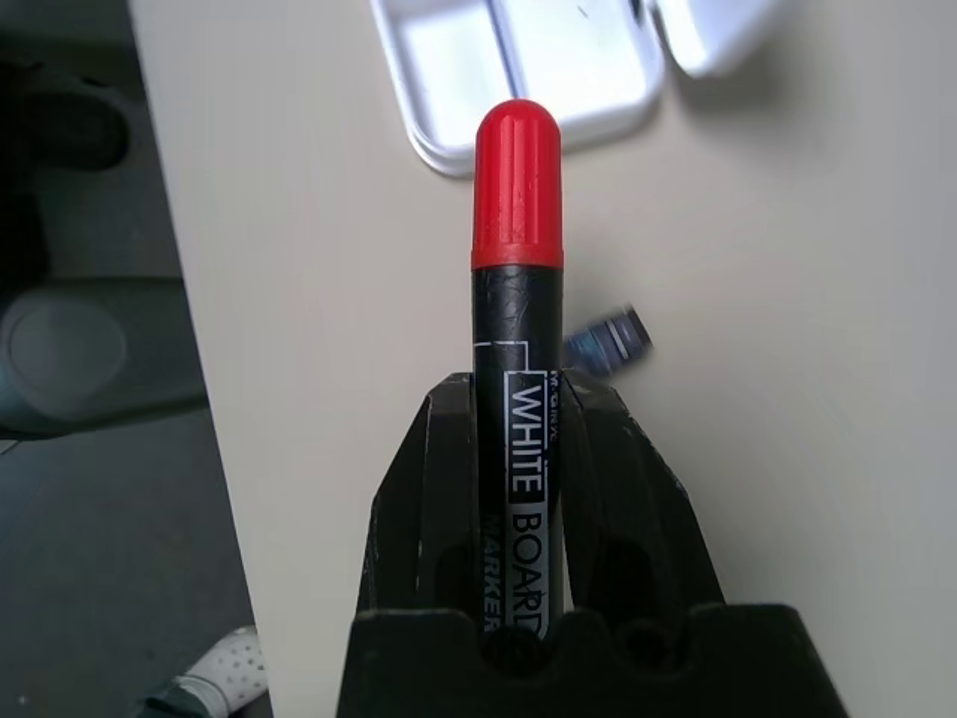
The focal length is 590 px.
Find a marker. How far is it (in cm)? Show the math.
Pixel: (516, 240)
Endpoints: (474, 368), (559, 368)
Apparent span = 559 - 474 = 85 px
Real span ≈ 1.6 cm
Depth = focal length × real span / apparent span = 590 × 1.6 / 85 = 11.1 cm
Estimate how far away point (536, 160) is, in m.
0.11
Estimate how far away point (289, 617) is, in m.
0.21
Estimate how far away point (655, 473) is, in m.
0.09
